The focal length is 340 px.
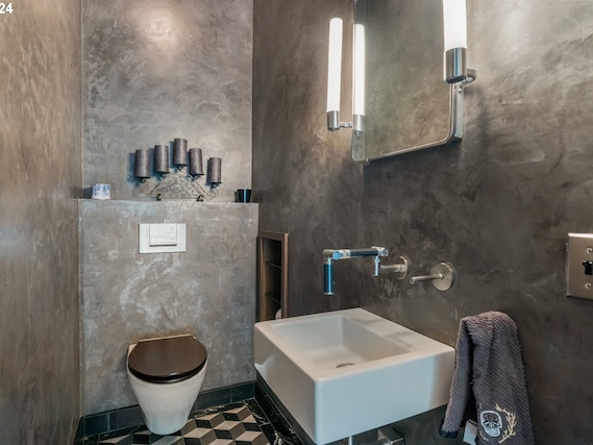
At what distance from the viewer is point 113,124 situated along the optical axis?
7.74ft

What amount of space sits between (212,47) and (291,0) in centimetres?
88

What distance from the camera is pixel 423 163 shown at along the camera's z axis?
1096 millimetres

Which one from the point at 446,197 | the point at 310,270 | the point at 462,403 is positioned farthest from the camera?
the point at 310,270

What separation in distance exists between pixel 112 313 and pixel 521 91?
7.57 ft

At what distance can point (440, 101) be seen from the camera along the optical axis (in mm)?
1025

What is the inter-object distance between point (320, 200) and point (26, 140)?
118cm

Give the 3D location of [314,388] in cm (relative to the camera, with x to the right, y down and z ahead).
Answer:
(4, 38, 77)

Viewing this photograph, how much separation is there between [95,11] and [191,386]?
8.08ft

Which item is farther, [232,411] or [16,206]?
[232,411]

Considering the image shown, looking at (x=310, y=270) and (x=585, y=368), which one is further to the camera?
(x=310, y=270)

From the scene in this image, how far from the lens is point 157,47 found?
2468mm

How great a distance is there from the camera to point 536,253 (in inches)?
30.9

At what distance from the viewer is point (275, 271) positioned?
2.50m

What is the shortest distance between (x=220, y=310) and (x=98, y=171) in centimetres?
127

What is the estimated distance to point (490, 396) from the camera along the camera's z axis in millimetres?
788

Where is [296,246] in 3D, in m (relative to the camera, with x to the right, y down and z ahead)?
(0.00, 0.14, 1.96)

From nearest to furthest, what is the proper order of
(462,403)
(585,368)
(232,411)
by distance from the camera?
(585,368)
(462,403)
(232,411)

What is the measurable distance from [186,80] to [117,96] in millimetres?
497

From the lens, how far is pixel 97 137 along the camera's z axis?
2318mm

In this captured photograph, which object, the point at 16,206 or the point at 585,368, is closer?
the point at 585,368

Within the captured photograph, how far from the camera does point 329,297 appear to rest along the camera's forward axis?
1.65 m

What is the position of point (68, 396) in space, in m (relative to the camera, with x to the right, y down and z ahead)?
(-1.16, 0.88, 1.73)
